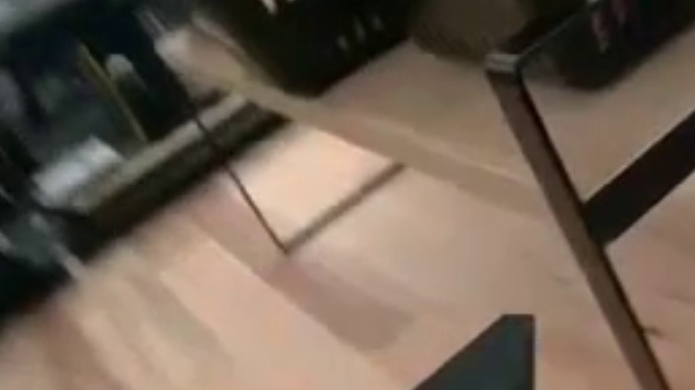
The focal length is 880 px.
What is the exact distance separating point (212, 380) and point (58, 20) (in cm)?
80.1

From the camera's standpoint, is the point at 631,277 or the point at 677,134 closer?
the point at 677,134

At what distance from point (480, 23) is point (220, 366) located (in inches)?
12.93

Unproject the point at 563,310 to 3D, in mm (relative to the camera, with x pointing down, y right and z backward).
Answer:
(52, 97, -384)

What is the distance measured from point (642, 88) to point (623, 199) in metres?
0.037

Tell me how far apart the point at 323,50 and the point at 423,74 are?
0.043m

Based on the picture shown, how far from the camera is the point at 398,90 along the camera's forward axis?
27.2 cm

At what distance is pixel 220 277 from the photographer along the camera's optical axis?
1.973 feet

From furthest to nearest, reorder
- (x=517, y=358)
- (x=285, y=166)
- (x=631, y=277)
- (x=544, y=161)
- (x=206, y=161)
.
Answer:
(x=206, y=161) > (x=285, y=166) > (x=631, y=277) > (x=544, y=161) > (x=517, y=358)

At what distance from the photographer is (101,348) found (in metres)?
0.600

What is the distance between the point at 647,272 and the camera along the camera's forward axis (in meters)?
0.373

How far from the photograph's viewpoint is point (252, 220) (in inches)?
25.64

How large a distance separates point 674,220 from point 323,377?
0.188m

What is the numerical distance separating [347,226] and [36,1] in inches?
30.29

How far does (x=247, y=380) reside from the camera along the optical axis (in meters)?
0.477

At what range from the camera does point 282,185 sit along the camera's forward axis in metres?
0.680

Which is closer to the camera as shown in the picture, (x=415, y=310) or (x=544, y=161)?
(x=544, y=161)

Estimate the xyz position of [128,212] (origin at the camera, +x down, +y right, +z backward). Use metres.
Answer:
(0.015, -0.174, -0.778)

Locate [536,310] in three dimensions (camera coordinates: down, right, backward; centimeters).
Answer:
(5.3, 8.6, -39.4)

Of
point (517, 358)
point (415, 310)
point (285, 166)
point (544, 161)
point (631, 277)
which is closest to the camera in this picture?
point (517, 358)

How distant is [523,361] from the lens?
8.8 centimetres

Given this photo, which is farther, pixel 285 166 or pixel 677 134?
pixel 285 166

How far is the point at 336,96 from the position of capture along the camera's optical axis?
30.0 cm
